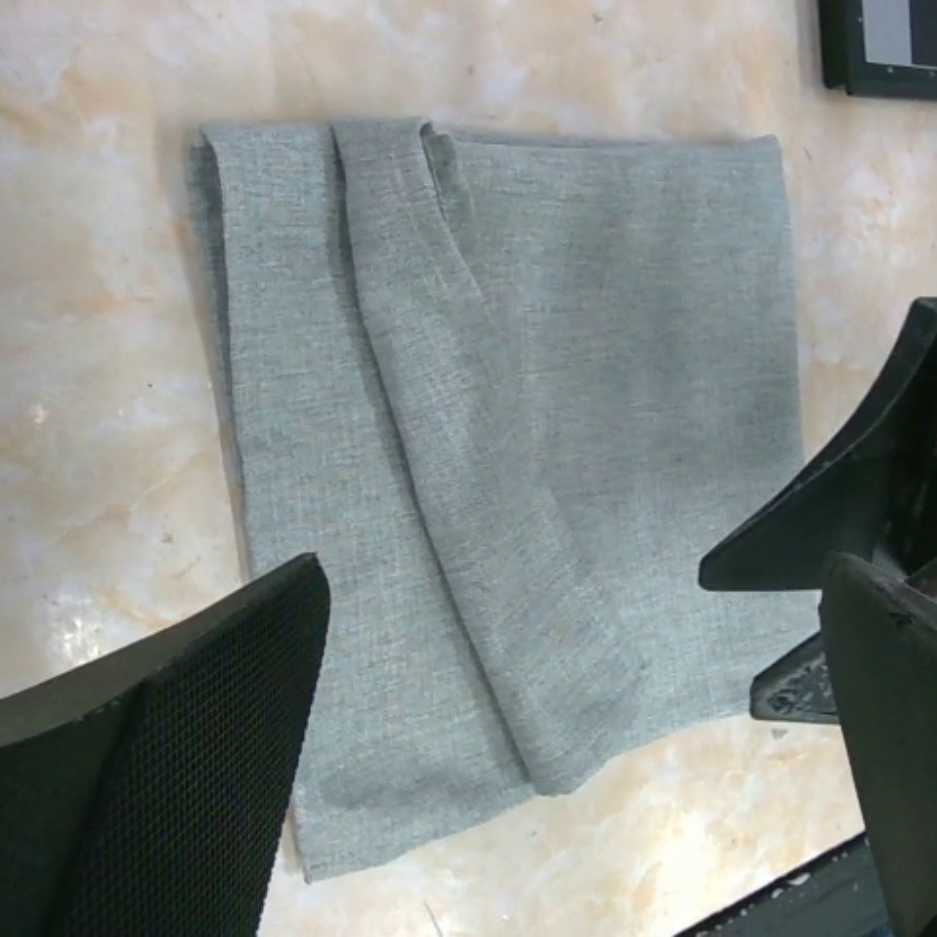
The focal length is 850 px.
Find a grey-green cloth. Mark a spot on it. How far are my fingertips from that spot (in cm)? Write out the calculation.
Where the fingertips would meet: pixel (574, 578), depth ≈ 14.9 cm
Grey-green cloth: pixel (506, 303), depth ≈ 31.0 cm
Ahead = object depth − fingertip depth = 31.0 − 14.9 = 16.1 cm
Right of the fingertips ≈ -2.5 cm
Down from the fingertips ≈ -8.0 cm
Distance = √(ahead² + right² + down²) = √(16.1² + (-2.5)² + (-8.0)²) = 18.2 cm
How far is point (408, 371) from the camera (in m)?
0.288
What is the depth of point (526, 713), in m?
0.312
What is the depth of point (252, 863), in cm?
11.4
